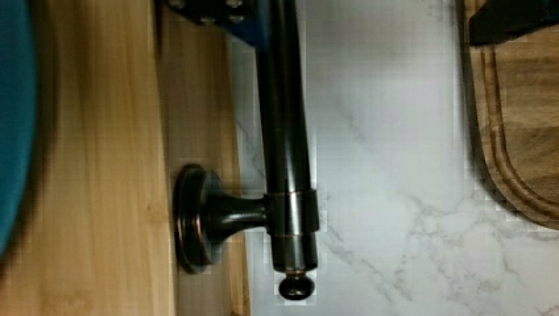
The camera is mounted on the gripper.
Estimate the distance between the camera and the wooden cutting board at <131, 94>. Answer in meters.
0.15
